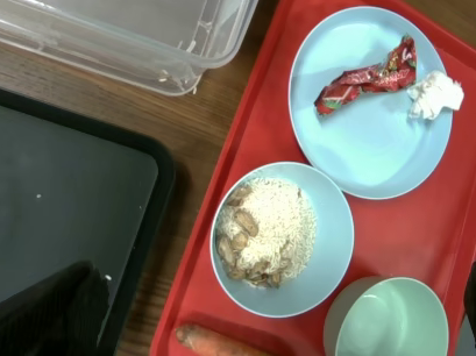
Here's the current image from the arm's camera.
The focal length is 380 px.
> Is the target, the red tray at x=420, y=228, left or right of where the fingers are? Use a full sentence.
For alignment with the red tray at x=420, y=228, the direction of travel is right.
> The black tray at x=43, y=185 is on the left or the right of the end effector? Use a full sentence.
The side of the gripper that the black tray at x=43, y=185 is on is the left.
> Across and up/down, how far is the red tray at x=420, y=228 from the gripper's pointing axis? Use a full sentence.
The sideways and vertical offset from the gripper's axis to the red tray at x=420, y=228 is 14.2 centimetres to the right and 18.0 centimetres down.
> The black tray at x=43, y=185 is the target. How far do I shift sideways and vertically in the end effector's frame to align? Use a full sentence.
The in-plane displacement from the gripper axis to the black tray at x=43, y=185 amounts to 17.5 centimetres to the left and 7.2 centimetres down.
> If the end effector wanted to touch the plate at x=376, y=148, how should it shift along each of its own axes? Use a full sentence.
Using the gripper's own axes, the move from the fingertips to the plate at x=376, y=148 is 9.1 centimetres to the right, 9.5 centimetres down and 26.8 centimetres forward.
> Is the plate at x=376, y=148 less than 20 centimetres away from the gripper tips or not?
Nope
